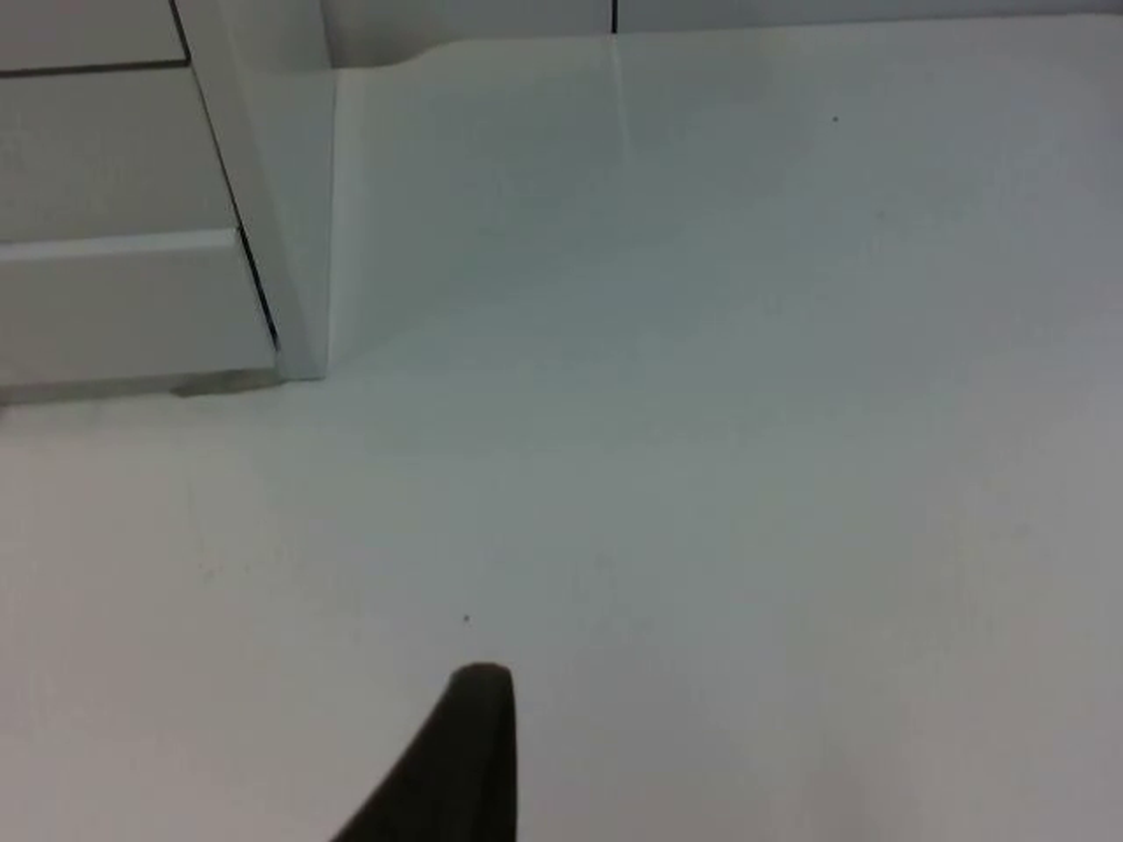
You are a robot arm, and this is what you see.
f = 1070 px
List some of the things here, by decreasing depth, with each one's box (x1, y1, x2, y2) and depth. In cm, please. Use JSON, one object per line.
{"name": "white drawer cabinet", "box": [0, 230, 274, 388], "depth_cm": 47.0}
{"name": "white drawer cabinet", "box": [0, 68, 237, 242], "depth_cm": 41.8}

